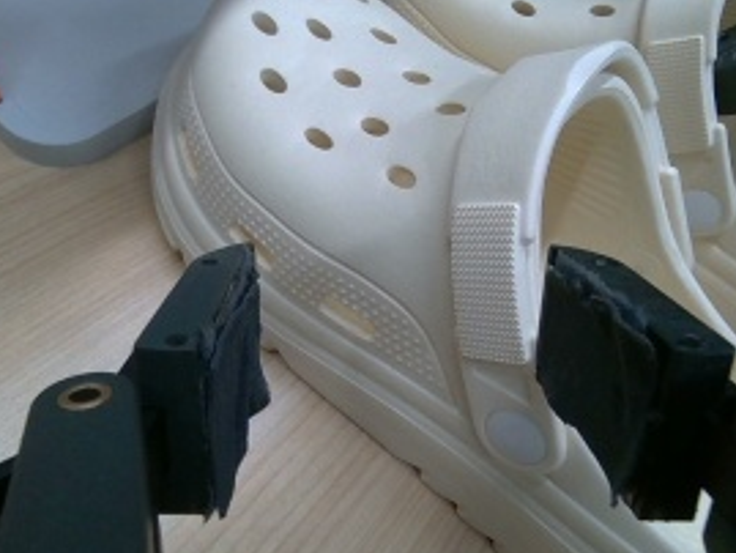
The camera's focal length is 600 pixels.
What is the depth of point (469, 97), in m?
0.165
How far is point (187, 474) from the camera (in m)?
0.075
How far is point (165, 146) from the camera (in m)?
0.192
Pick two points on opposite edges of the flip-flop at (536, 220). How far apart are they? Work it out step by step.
Actual size ≈ 12.8 cm
Opposite edges: (359, 424), (653, 88)
Size in the image = √((653 - 359)² + (424 - 88)²) = 446 px
